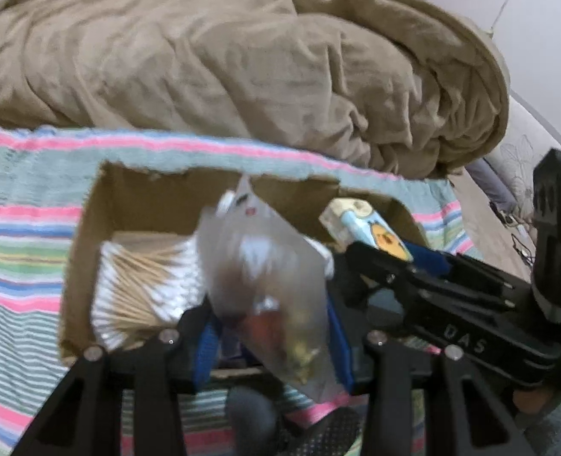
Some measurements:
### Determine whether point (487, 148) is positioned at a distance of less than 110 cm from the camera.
Yes

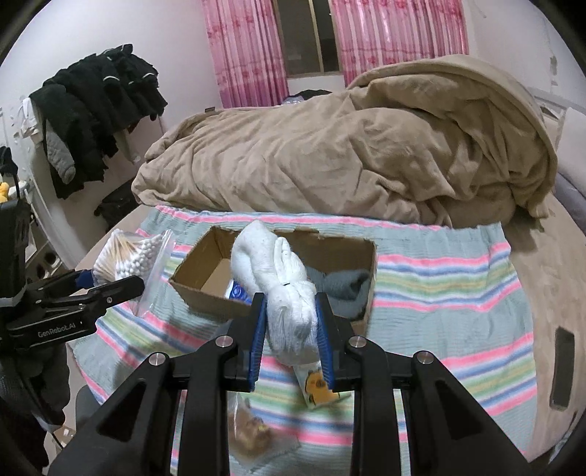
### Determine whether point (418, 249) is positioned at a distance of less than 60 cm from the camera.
Yes

